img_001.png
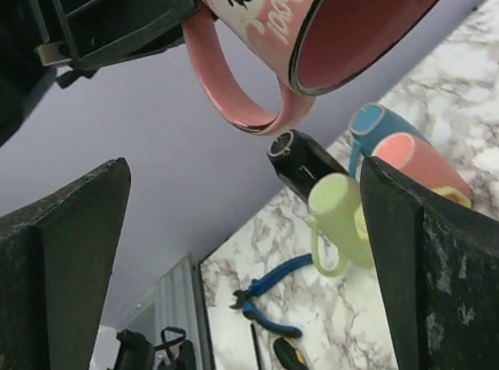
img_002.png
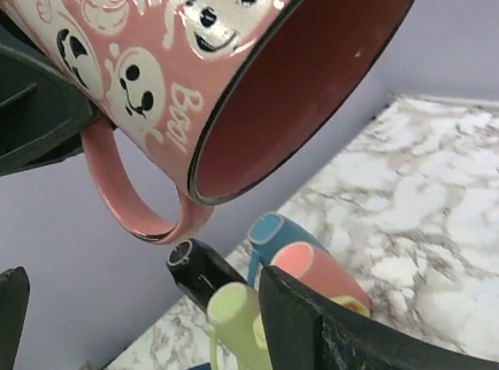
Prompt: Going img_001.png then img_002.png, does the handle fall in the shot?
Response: Yes.

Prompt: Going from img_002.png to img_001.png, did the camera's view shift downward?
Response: Yes.

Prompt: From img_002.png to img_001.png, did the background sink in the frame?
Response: No.

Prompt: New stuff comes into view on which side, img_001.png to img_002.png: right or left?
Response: Right.

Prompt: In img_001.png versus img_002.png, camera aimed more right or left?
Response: Left.

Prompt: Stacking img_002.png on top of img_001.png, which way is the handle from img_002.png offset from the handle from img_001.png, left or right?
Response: Left.

